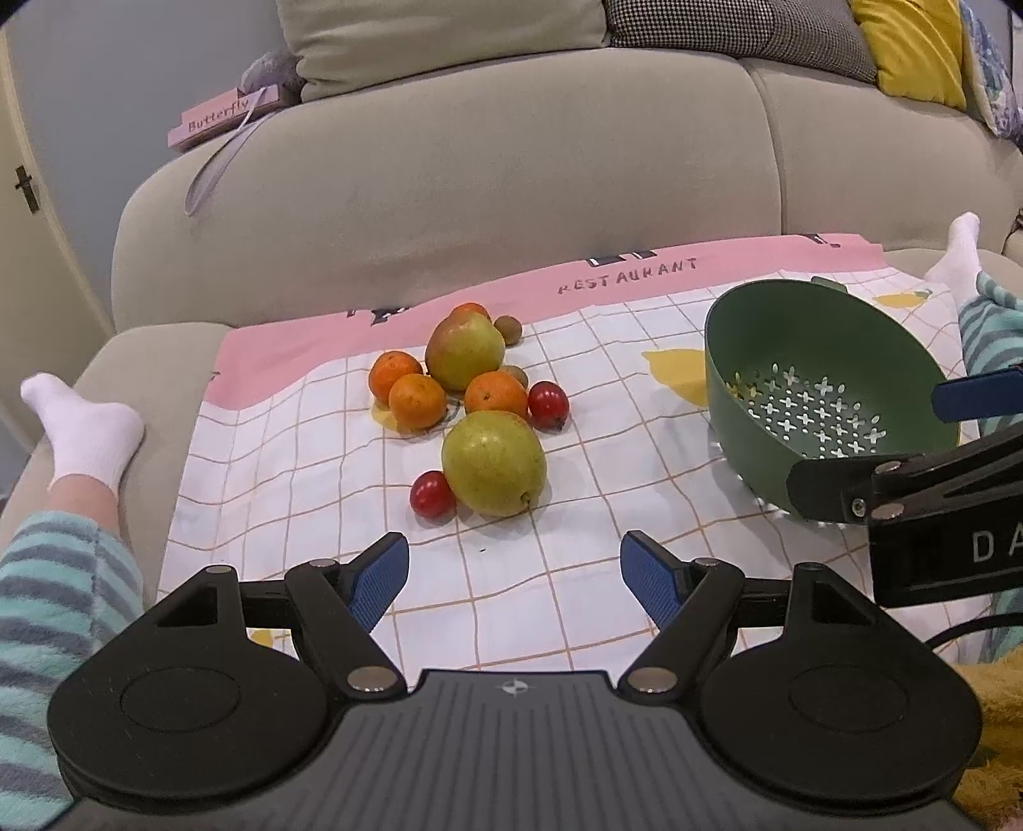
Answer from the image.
Prompt: Can you tell how far the orange located at (x=392, y=365) is from the camera? Reply in plain English.
Response: I'd say 389 mm.

Prompt: How much jaw opening does the cherry tomato located at (x=548, y=402) require? Reply in plain English.
Response: Close to 30 mm.

Prompt: How distant is the green colander located at (x=811, y=373) from the cherry tomato located at (x=548, y=402)? Reply in plain English.
Response: Around 229 mm.

